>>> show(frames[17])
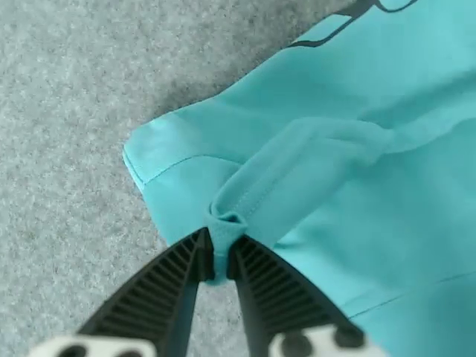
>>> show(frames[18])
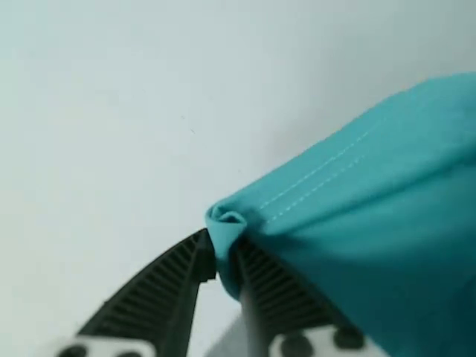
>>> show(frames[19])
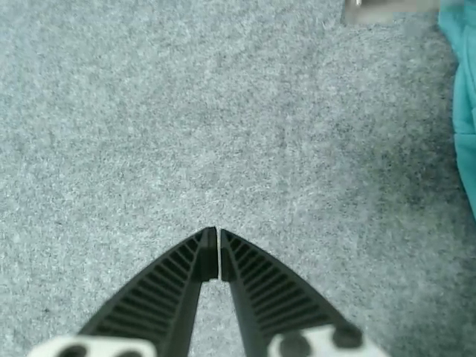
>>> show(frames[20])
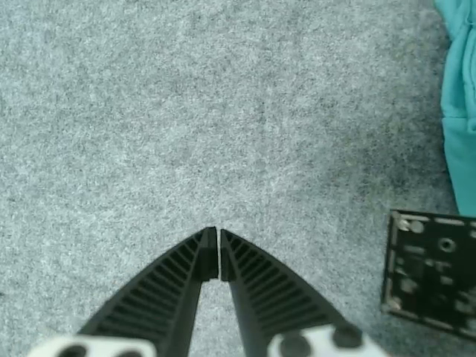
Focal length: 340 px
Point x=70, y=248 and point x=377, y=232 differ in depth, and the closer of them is point x=377, y=232.
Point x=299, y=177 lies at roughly 208 mm from the camera.
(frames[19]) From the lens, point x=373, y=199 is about 218 mm away.
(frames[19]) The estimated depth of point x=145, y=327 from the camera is 82 mm.
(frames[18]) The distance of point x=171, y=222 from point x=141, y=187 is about 34 mm.
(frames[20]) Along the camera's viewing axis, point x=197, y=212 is 219 mm out.
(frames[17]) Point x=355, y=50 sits 184 mm from the camera.
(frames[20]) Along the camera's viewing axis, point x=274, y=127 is 208 mm out.
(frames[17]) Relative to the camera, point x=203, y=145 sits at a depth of 191 mm.
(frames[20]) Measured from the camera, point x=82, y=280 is 236 mm away.
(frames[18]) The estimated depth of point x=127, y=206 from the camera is 247 mm.
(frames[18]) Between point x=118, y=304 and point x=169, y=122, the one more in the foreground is point x=118, y=304.
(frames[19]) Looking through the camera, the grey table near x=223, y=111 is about 241 mm away.
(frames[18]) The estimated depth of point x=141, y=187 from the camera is 243 mm.
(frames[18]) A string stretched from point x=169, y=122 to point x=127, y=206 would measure 69 mm.
